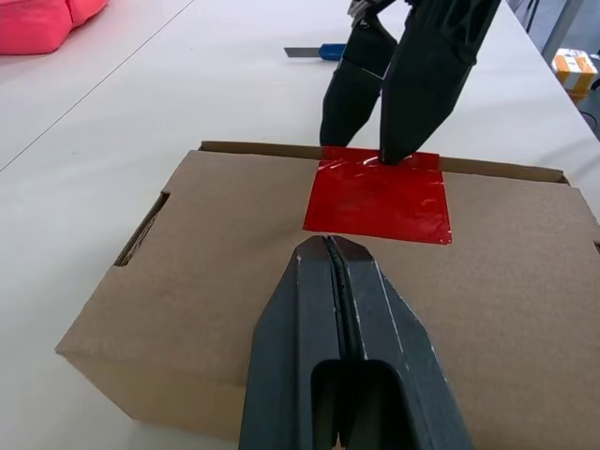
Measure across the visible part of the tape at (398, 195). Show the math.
True size ~ 4.6 cm
Edge pixels: (312, 188), (445, 199)
Apparent size = sqrt((445 - 312)**2 + (199 - 188)**2) = 133 px
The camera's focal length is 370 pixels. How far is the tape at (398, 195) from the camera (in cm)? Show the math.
Depth = focal length * true size / apparent size = 370 * 4.6 / 133 = 12.8 cm
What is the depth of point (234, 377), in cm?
8.3
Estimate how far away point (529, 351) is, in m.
0.087
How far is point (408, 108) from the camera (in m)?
0.125
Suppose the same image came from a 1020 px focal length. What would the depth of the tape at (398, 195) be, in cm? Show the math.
Depth = focal length * true size / apparent size = 1020 * 4.6 / 133 = 35.3 cm
